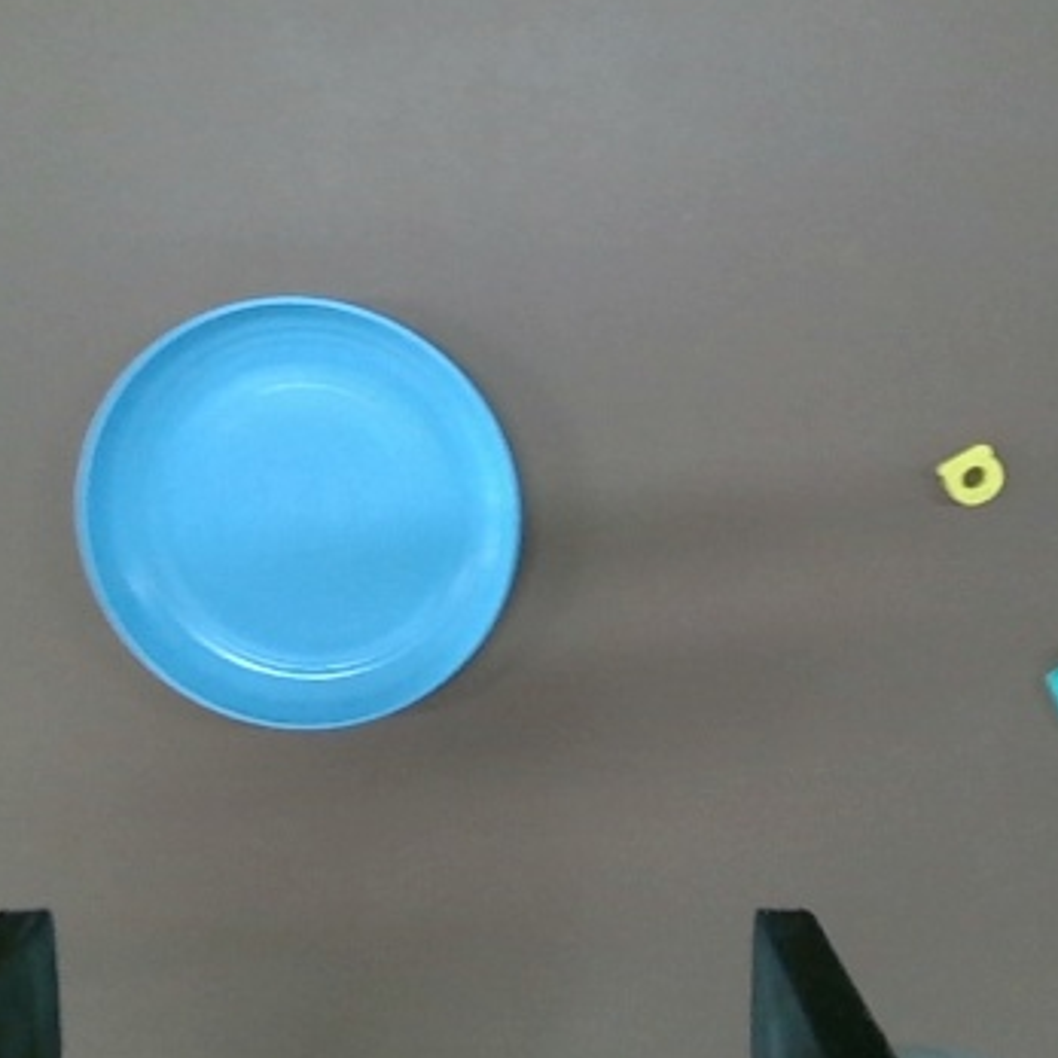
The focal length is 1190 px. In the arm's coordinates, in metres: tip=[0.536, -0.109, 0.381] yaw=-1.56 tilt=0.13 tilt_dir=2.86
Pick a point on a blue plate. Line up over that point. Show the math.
Blue plate: at (300, 489)
Spot straight below the gripper: (488, 457)
Offset right in the image ≈ -0.087 m
Offset up in the image ≈ -0.016 m
Image right, in the arm's axes = (cos(yaw), sin(yaw)) = (cos(-1.56), sin(-1.56)) = (0.011, -1.000)
Image up, in the arm's axes = (-sin(yaw), cos(yaw)) = (1.000, 0.011)
Move = offset right * image right + offset up * image up = -0.087 * (0.011, -1.000) + (-0.016) * (1.000, 0.011) = (-0.017, 0.087) m
New position = tip + move = (0.536, -0.109) + (-0.017, 0.087) = (0.519, -0.022) m
Distance to move = sqrt((-0.017)^2 + 0.087^2) = 0.089 m
Already lined up (within 0.02 m)? 0.089 >= 0.02, so no
